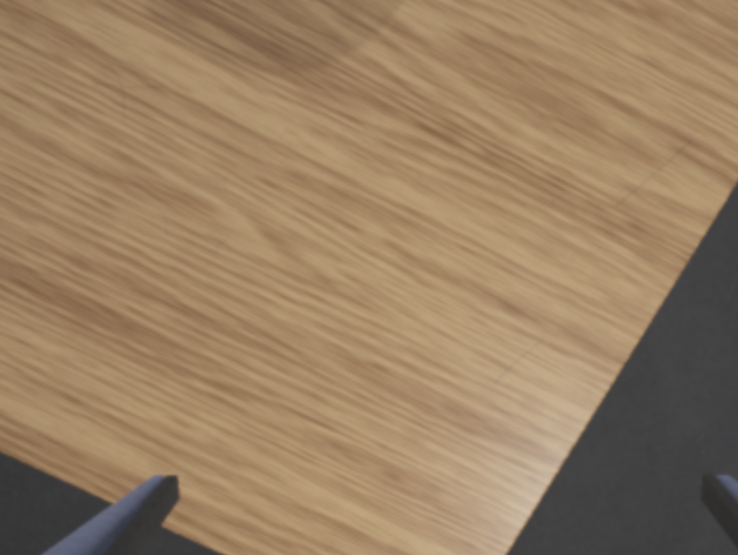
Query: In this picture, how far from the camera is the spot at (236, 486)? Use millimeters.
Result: 371
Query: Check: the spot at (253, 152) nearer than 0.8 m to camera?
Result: Yes.
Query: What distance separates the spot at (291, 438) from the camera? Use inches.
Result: 14.2
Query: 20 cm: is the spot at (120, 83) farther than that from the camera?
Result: Yes.
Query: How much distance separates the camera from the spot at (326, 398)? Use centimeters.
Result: 35.4
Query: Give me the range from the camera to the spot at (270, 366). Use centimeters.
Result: 35.4
